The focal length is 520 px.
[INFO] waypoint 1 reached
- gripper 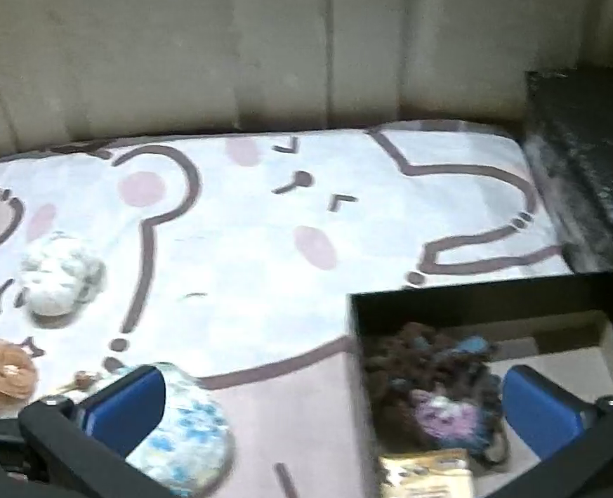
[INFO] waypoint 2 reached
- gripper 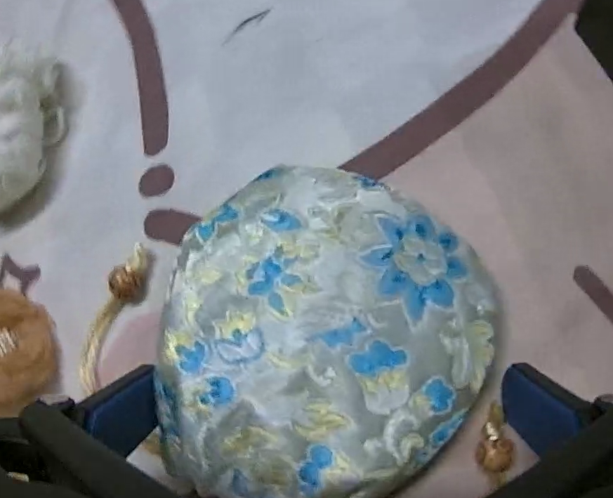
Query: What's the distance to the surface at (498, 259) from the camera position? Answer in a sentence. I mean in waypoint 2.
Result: The z-distance from the camera to the surface at (498, 259) is 17 cm.
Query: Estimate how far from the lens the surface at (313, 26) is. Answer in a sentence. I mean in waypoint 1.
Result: The distance from the camera to the surface at (313, 26) is 50 cm.
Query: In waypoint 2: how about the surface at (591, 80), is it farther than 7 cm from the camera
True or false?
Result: true
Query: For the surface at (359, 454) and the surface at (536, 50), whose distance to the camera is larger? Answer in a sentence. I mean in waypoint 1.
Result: Of the surface at (359, 454) and the surface at (536, 50), the one sitting further away is the surface at (536, 50).
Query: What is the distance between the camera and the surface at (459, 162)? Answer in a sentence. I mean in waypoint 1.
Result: The camera sees the surface at (459, 162) at a depth of 54 cm.
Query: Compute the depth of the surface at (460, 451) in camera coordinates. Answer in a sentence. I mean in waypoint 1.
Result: The distance from the camera to the surface at (460, 451) is 29 cm.
